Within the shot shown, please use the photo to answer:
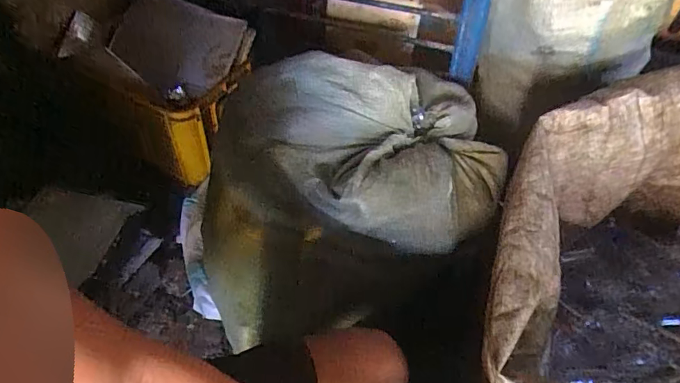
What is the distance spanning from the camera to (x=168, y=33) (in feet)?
4.580

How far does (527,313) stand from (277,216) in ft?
1.521

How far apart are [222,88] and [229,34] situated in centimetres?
15.5

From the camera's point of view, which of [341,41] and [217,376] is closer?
[217,376]

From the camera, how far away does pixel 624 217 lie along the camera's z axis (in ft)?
3.857

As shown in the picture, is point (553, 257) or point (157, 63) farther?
point (157, 63)

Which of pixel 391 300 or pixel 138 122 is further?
pixel 138 122

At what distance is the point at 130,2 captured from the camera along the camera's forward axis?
4.575ft

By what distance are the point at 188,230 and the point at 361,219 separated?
0.618m

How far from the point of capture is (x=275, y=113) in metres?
0.945

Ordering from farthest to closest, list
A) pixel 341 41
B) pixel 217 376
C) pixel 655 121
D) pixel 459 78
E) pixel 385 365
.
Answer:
pixel 341 41
pixel 459 78
pixel 655 121
pixel 385 365
pixel 217 376

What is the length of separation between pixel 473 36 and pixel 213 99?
0.727 m

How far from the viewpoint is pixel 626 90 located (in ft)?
2.769

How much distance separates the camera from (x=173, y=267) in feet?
3.985

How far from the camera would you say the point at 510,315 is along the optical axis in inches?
22.71

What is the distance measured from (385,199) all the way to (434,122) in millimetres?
305

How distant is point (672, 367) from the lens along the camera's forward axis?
91.4 cm

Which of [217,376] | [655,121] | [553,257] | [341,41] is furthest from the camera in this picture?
[341,41]

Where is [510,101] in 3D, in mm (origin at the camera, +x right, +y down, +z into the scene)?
(464, -245, 1232)

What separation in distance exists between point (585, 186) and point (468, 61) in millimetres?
408

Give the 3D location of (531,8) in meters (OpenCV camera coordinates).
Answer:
(0.405, -0.386, 0.958)

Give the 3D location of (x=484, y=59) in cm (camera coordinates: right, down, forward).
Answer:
(37.1, -33.9, 116.4)

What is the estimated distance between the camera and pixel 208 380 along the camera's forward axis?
397 millimetres
